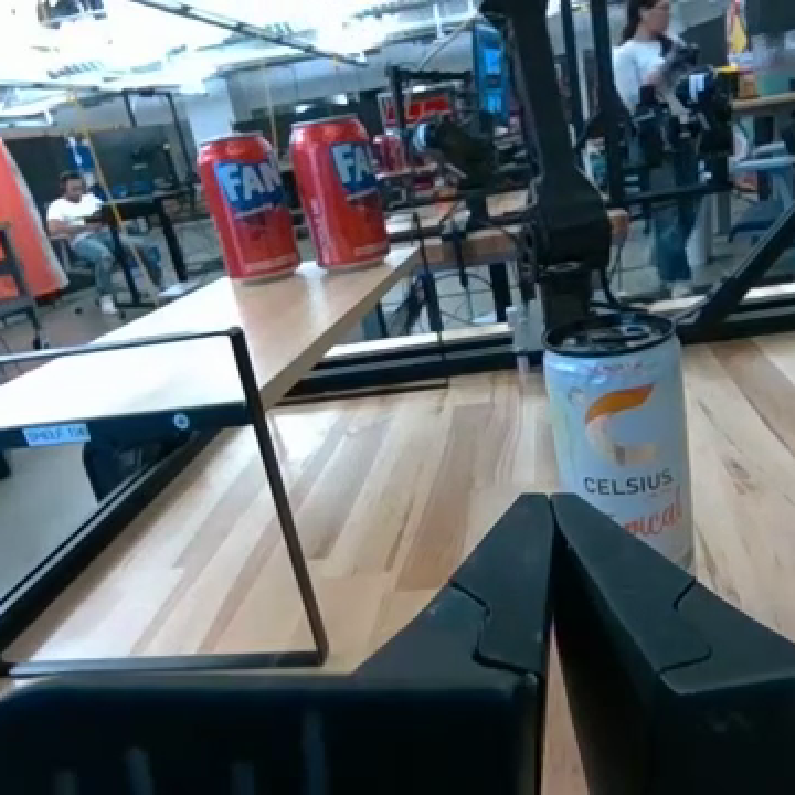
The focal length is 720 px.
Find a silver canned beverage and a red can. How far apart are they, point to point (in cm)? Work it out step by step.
Silver canned beverage: at (612, 352), depth ≈ 28.0 cm
Red can: at (338, 191), depth ≈ 58.6 cm
Difference in the image plane ≈ 23.1 cm
Depth difference = 58.6 - 28.0 = 30.6 cm
Straight-line distance = √(difference in the image plane² + depth difference²) = √(23.1² + 30.6²) = 38.3 cm
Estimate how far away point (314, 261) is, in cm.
67.3
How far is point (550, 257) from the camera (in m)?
0.717
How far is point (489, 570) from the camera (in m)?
0.077
